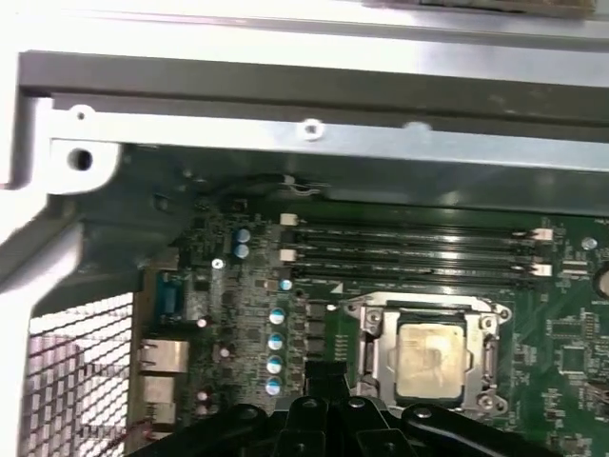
distance camera to the spot at (94,195): 0.100 m
depth diff the spot at (274,175) - the spot at (65,75): 0.097 m
camera range gap the spot at (482,190) over the spot at (68,111): 0.098 m
depth at the spot at (97,20): 0.257 m
the spot at (205,33) camera range: 0.258 m
